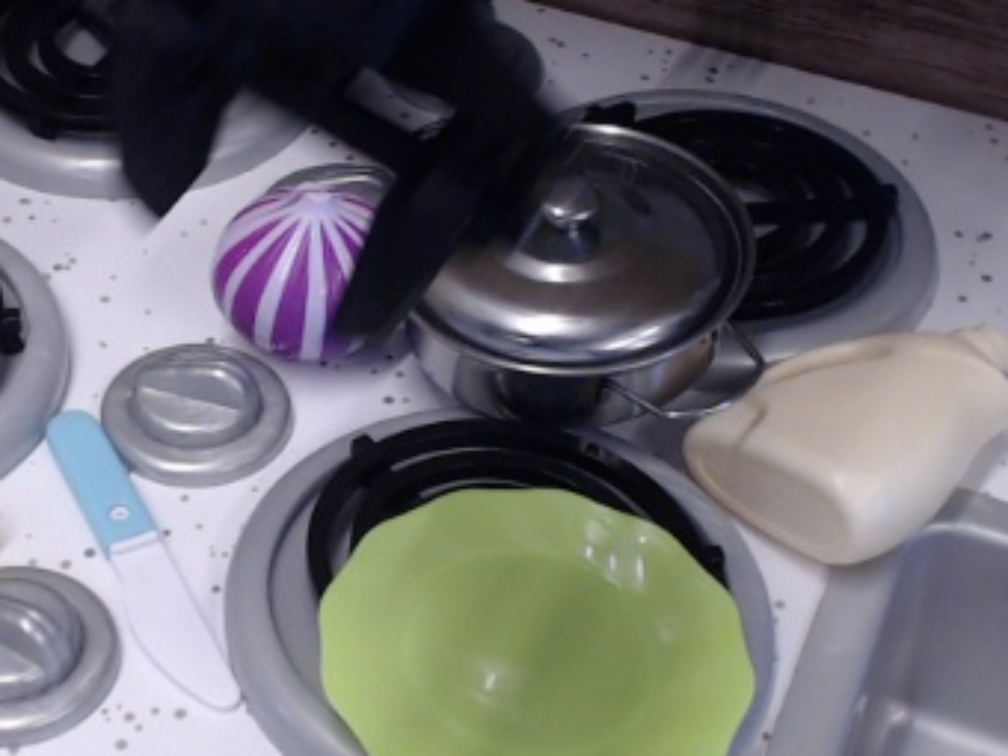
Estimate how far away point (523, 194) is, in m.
0.342
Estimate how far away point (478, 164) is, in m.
0.338
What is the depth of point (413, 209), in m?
0.342
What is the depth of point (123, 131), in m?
0.370
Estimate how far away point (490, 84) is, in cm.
33.6
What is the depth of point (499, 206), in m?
0.343
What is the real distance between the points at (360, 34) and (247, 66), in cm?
3.5
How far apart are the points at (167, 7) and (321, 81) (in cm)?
3.3
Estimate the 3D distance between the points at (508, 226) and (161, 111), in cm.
7.3
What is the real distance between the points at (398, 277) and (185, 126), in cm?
5.8
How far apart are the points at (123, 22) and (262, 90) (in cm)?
3.0
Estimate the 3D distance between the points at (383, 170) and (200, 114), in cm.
4.8
